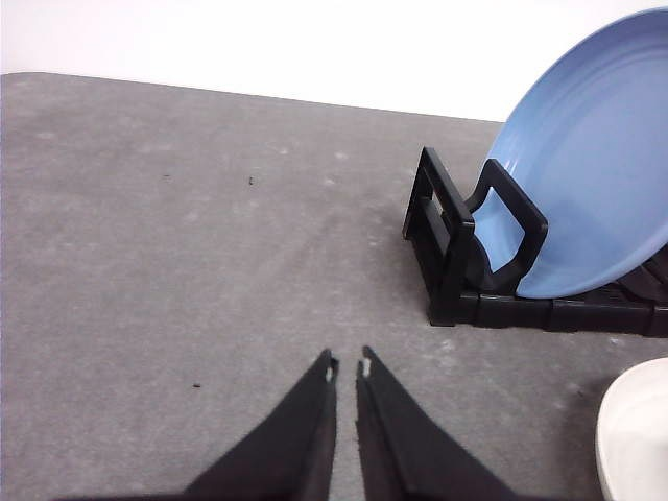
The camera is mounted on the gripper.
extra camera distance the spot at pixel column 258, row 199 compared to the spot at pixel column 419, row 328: 5 inches
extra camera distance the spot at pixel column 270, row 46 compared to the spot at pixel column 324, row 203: 8 inches
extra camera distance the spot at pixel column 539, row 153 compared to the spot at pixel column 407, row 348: 4 inches
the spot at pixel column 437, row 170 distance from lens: 13 inches
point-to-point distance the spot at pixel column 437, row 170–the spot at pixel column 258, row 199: 7 inches
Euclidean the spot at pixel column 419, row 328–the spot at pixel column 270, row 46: 20 inches
